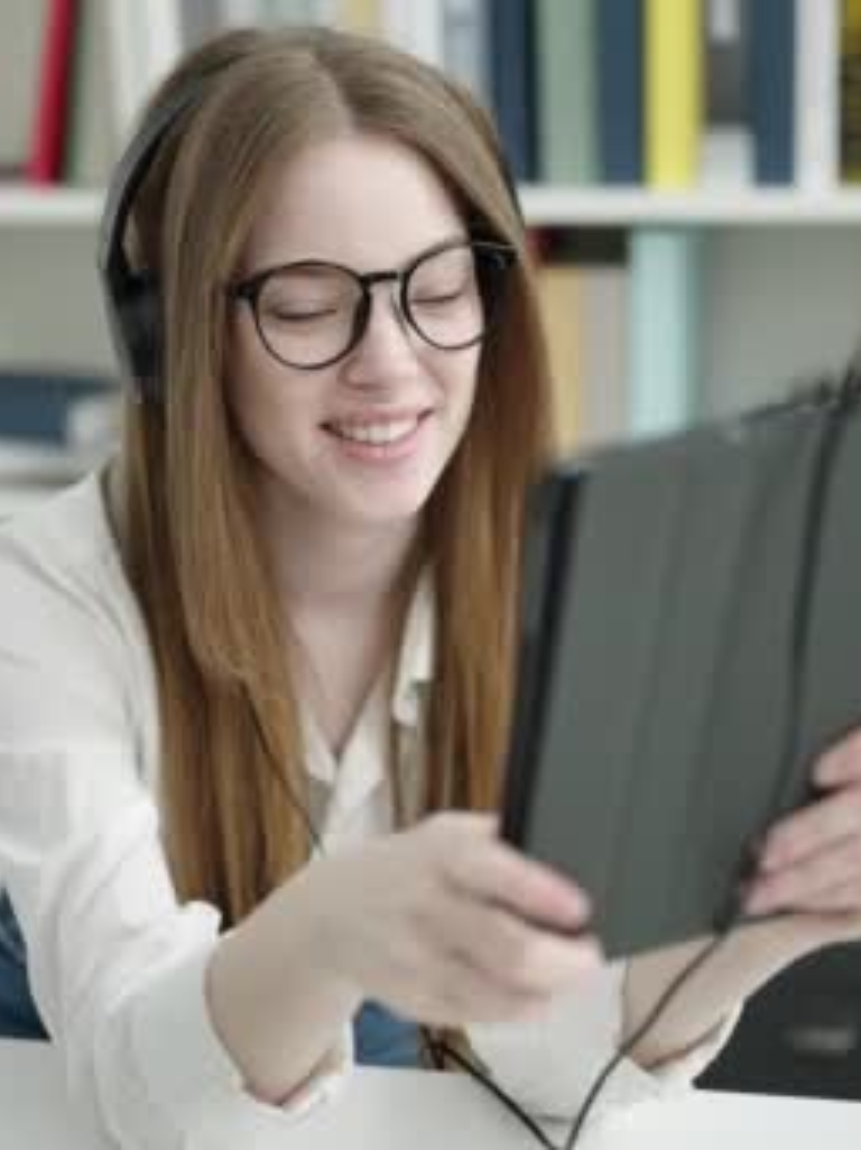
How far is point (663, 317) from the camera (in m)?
1.94
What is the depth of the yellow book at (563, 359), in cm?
191.9
